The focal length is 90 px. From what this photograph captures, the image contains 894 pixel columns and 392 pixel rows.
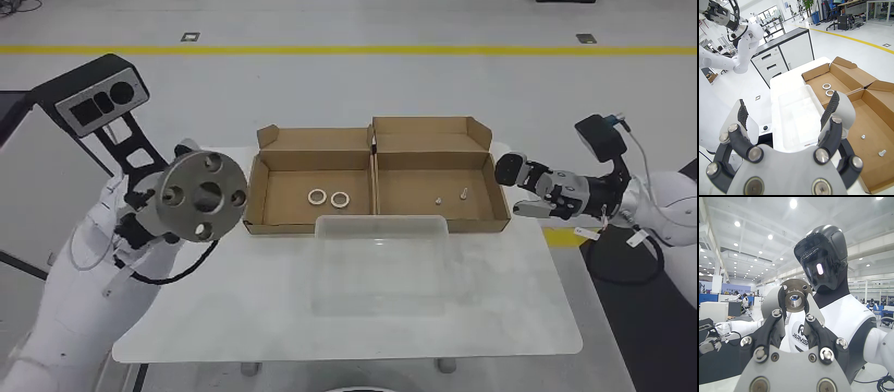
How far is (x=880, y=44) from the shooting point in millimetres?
1859

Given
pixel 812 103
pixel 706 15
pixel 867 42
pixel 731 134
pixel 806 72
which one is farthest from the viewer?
pixel 867 42

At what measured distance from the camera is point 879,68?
145.7cm

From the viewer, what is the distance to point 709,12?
23.7 centimetres

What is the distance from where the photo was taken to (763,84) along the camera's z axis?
218.6 centimetres

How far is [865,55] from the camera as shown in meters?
1.784

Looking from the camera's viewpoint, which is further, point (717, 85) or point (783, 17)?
point (783, 17)

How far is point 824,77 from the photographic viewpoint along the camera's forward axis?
0.657m

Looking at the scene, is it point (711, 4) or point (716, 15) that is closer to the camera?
point (711, 4)

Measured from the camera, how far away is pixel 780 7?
15.487 ft

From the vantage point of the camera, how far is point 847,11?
9.482ft

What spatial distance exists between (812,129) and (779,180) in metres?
0.407

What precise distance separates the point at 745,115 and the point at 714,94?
0.420 meters

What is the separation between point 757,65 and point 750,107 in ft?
3.446

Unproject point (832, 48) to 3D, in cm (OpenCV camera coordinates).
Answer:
(96.3, -133.0, 238.6)

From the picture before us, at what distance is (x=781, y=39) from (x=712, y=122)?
1056 millimetres

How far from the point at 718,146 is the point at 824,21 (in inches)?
238.18

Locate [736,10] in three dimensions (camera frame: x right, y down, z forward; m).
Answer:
(-0.243, -0.353, 0.309)

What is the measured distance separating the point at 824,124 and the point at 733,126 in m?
0.082

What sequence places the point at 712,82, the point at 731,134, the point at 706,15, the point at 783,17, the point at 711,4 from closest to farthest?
the point at 731,134
the point at 711,4
the point at 706,15
the point at 712,82
the point at 783,17

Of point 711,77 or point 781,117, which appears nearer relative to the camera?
point 781,117

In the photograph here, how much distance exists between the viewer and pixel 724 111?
39.8 centimetres

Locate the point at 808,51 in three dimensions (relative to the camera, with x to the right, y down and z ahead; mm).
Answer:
(144, -568, 1078)
